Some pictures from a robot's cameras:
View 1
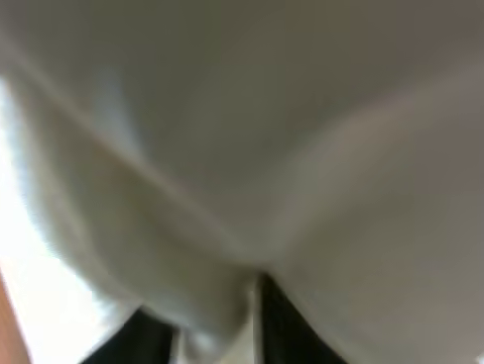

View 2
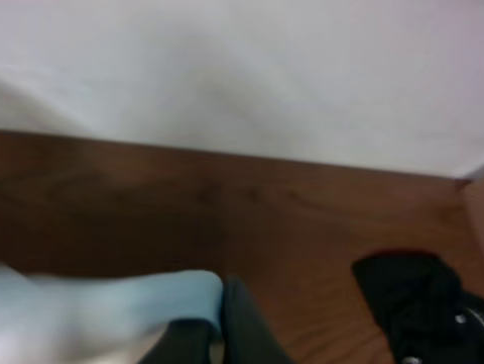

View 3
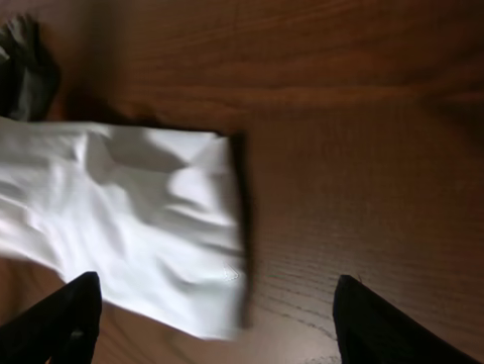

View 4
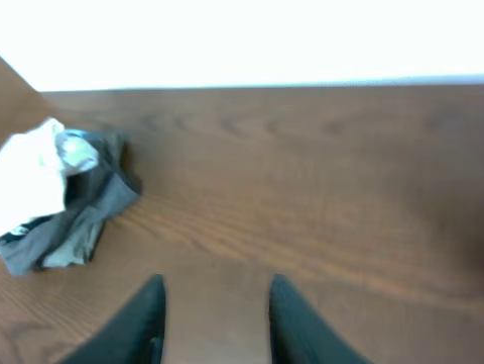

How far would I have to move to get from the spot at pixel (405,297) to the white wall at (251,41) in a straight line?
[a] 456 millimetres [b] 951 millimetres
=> a
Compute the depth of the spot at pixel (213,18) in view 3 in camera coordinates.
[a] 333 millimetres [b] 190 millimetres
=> a
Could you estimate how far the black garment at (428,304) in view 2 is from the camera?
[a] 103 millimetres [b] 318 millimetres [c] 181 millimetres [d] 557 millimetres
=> d
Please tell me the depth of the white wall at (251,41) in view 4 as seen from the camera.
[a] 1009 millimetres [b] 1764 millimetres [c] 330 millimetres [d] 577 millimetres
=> d
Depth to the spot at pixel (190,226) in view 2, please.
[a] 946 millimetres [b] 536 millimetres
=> b
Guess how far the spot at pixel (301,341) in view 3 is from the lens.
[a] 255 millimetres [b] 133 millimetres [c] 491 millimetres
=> a
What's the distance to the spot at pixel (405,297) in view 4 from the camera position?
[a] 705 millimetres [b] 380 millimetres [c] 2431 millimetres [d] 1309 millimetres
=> b
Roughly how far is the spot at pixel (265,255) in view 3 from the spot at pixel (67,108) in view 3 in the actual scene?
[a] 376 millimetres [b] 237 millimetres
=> a
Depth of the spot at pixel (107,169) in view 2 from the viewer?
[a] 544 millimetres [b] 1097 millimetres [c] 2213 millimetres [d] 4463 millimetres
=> a
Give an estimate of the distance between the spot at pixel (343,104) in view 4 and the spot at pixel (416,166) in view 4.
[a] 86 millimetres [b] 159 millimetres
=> b
